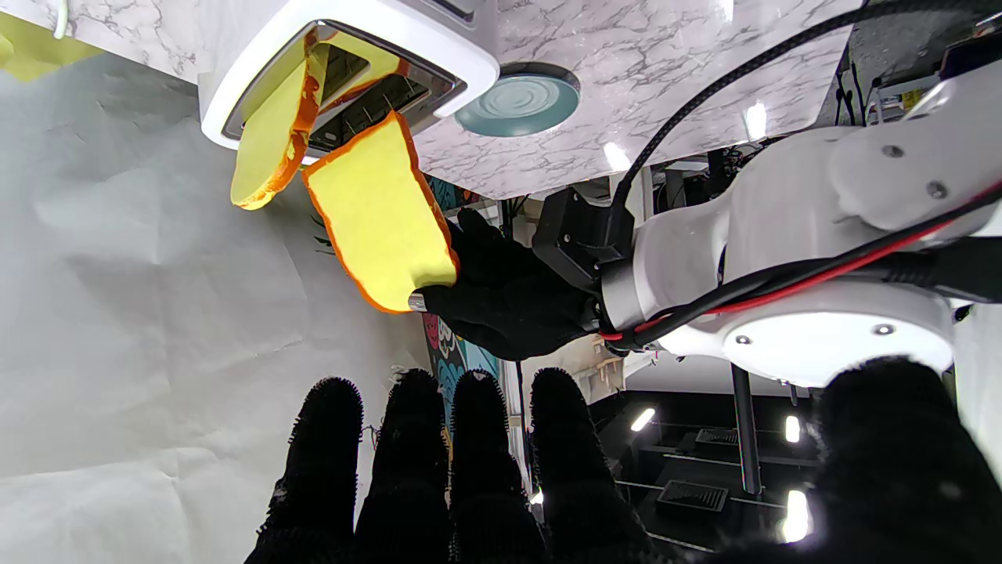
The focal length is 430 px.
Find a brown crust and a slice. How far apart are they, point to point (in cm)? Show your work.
Brown crust: at (394, 116), depth ≈ 26.9 cm
Slice: at (387, 229), depth ≈ 30.8 cm
Difference across the image ≈ 6.8 cm
Depth difference = 30.8 - 26.9 = 3.9 cm
Total distance = sqrt(difference across the image^2 + depth difference^2) = sqrt(6.8^2 + 3.9^2) = 7.8 cm
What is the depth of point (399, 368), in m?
1.057
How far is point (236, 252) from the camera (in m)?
0.832
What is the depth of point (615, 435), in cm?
516.6
